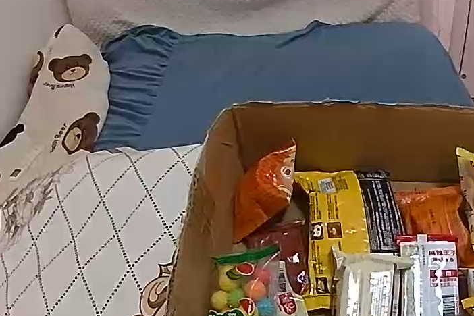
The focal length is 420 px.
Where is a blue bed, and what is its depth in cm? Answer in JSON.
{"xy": [305, 63], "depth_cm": 138.8}
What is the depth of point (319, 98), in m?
1.26
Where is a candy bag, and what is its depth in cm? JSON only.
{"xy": [242, 292], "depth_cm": 34.2}
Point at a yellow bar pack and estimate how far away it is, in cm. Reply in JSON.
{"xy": [333, 217], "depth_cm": 40.0}
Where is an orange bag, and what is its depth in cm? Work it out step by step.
Position in the image: (261, 192)
Edges: (235, 190), (292, 194)
Size in pixels = √((292 - 235)² + (194 - 190)²) = 57 px
Actual size ≈ 5.9 cm
Depth = focal length · actual size / size in pixels = 420 · 5.9 / 57 = 43.5 cm
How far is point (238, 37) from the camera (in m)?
1.54
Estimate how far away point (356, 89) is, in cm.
127.7
